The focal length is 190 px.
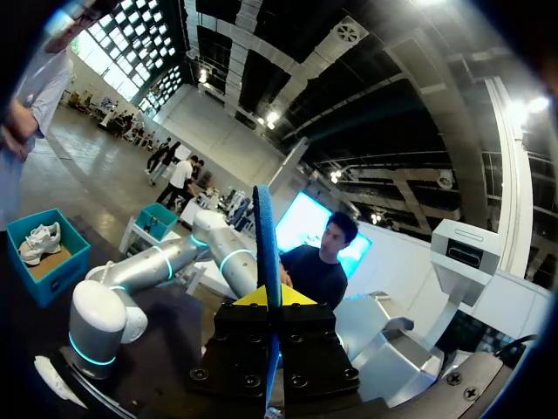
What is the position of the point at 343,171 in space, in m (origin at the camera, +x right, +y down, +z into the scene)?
(2.531, -1.615, 6.594)

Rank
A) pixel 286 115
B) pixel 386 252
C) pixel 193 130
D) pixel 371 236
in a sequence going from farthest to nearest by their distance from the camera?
pixel 193 130 → pixel 286 115 → pixel 371 236 → pixel 386 252

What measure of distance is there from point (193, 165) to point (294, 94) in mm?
3312

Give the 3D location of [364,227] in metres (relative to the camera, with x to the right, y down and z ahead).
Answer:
(1.875, 0.288, 3.650)

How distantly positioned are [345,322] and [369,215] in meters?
7.94

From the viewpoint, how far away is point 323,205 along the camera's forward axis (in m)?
1.95

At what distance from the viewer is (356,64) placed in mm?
2639

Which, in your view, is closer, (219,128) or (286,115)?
(286,115)

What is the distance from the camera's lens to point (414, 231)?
18.762ft

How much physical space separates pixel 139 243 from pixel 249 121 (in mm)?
7386

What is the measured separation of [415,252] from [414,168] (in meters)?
3.01

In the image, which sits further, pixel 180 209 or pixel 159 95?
pixel 159 95

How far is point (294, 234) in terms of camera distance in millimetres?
1947

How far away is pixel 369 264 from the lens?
2.90m

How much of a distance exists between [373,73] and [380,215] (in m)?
5.72

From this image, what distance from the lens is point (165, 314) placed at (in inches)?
25.89

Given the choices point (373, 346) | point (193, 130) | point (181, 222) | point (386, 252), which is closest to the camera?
point (373, 346)

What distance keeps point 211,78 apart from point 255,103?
2.40 meters

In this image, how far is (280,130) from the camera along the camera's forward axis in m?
6.89

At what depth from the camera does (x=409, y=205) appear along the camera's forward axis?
5.18 meters

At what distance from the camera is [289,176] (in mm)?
6745

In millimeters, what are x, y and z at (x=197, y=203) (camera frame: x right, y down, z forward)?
(-1783, -226, 3846)

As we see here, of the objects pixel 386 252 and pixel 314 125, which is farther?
pixel 314 125
